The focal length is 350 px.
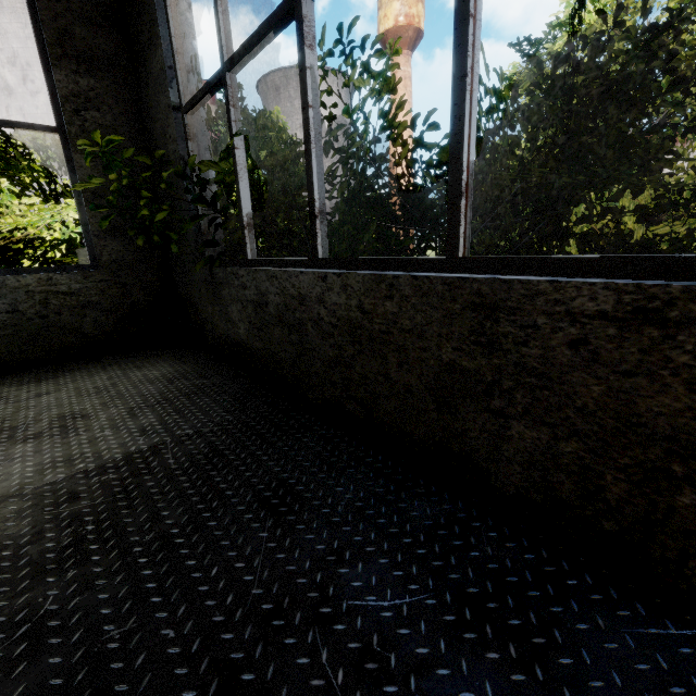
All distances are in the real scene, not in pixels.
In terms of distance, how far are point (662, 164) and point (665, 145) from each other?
0.49ft

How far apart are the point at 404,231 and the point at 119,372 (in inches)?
187

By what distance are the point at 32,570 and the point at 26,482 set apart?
2.25 feet

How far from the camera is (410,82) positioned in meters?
57.8

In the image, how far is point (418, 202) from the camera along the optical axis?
6.21 metres

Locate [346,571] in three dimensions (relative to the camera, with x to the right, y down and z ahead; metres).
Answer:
(-0.01, 0.75, 1.16)

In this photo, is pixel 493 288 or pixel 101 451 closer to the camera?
pixel 493 288

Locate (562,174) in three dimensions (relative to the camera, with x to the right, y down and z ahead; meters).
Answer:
(1.95, -1.57, 3.15)

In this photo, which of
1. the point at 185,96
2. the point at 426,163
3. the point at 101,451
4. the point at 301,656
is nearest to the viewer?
the point at 301,656

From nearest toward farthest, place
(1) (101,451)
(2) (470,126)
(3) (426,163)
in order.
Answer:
(2) (470,126), (1) (101,451), (3) (426,163)

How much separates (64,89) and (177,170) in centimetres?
171

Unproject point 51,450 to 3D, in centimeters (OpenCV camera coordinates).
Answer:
(-169, 59, 198)

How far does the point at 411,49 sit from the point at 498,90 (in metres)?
71.2

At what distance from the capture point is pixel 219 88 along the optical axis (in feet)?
8.50

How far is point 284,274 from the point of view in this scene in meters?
2.22

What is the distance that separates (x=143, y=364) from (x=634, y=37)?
5.88 m

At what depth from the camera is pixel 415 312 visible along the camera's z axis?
1.48 meters

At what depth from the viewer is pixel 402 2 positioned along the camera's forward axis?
52656 mm

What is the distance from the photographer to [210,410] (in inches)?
94.2

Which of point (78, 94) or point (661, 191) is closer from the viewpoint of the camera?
point (78, 94)

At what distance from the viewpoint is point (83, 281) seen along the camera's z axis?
11.9 feet

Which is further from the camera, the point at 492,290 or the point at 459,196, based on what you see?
the point at 459,196

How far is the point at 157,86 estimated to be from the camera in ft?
10.4
